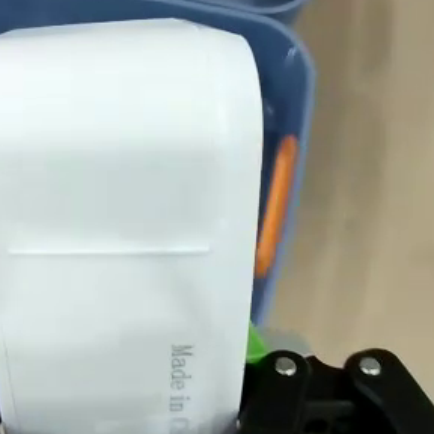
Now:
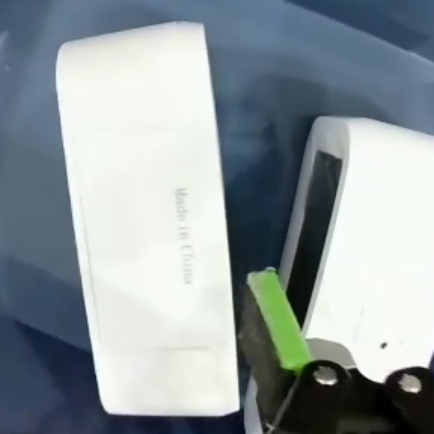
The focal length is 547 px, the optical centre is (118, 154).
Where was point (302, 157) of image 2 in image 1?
hidden
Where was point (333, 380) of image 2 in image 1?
on the gripper
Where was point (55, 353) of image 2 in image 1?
out of view
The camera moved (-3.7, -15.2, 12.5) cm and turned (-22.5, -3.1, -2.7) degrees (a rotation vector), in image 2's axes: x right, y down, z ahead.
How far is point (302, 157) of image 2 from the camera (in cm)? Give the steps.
Same point in image 1: hidden, so can't triangulate
Depth ≈ 22.5 cm
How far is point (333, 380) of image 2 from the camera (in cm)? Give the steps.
Same point in image 1: it moves with the camera, so can't triangulate
Depth ≈ 9.8 cm
